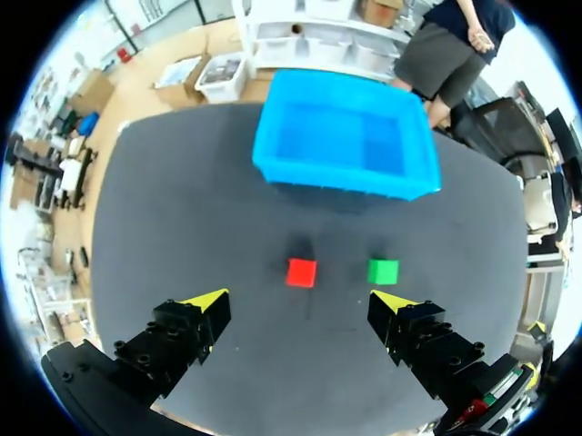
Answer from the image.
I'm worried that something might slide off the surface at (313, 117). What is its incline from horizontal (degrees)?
3
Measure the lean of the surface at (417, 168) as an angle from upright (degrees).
2
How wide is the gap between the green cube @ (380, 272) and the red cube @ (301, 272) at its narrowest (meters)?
0.07
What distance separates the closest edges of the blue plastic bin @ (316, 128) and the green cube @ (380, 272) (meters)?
0.08
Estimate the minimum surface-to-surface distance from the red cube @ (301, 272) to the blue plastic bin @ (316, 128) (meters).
0.09
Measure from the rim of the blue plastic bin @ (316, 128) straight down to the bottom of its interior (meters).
0.07
